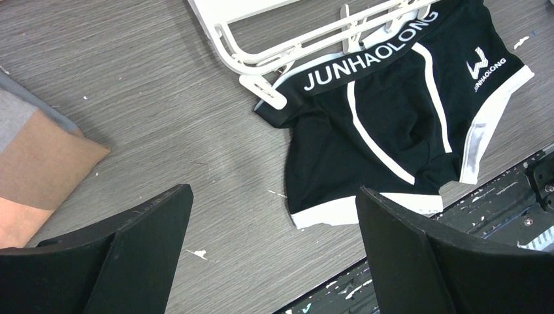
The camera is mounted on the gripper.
- does point (114,285) sit closer to the lens than point (415,186) does
Answer yes or no.
- Yes.
- Of the underwear at (385,124) and point (544,146), which sits deeper in the scene?
- Point (544,146).
- Okay, how far behind point (121,110) does point (382,74) sit?
- 5.5 cm.
- Work out how far point (339,244) is from the camera's viewpoint.
- 32.8 cm.
- How far back from the lens is point (411,50)?
- 32.3 cm.
